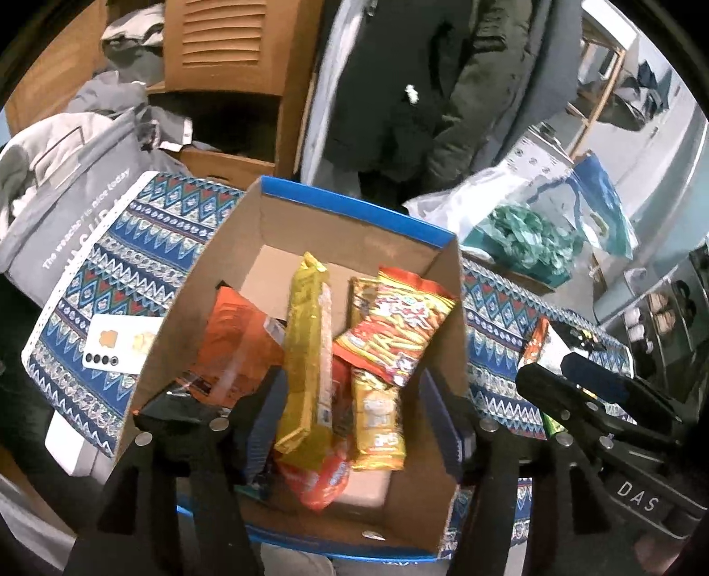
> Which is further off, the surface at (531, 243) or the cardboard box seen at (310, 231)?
the surface at (531, 243)
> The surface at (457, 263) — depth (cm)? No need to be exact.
~26 cm
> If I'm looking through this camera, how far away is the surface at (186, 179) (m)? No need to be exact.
~0.37 m
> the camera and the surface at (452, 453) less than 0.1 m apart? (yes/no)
yes
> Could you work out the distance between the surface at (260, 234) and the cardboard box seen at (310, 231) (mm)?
~68 mm
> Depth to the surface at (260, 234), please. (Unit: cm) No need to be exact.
~33 cm
